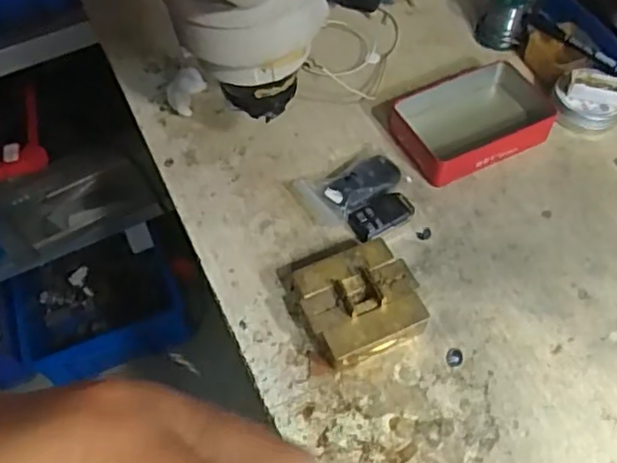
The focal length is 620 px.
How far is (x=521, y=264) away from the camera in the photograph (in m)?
0.510

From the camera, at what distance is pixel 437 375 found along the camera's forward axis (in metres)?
0.462

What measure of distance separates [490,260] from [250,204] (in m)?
0.212

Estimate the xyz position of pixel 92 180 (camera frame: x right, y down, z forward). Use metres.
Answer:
(-0.353, -0.084, 1.014)

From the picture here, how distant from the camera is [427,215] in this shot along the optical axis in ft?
1.754

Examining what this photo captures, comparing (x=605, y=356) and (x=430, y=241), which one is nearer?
(x=605, y=356)

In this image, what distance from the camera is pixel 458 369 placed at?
464 millimetres

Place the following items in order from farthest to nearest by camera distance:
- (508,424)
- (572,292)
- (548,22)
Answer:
(548,22) → (572,292) → (508,424)

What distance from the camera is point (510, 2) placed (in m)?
0.609

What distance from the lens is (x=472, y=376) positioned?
460mm

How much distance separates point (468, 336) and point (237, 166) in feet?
0.845

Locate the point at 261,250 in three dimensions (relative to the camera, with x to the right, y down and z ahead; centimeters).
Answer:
(-4.1, 1.6, 53.4)

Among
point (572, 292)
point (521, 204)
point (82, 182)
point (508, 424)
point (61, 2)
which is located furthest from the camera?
point (82, 182)

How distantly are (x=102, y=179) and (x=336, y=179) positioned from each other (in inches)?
23.57

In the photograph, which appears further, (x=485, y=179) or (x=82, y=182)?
(x=82, y=182)

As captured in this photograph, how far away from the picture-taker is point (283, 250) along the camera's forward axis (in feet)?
1.740

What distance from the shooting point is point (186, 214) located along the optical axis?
0.555 meters

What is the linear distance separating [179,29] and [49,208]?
0.732 metres

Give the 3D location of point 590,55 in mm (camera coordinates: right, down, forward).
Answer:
(269, -168, 592)

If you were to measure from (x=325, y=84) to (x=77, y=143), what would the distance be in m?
0.571

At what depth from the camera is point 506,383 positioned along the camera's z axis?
1.492 feet

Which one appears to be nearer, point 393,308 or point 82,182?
point 393,308

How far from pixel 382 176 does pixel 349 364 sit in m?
0.169
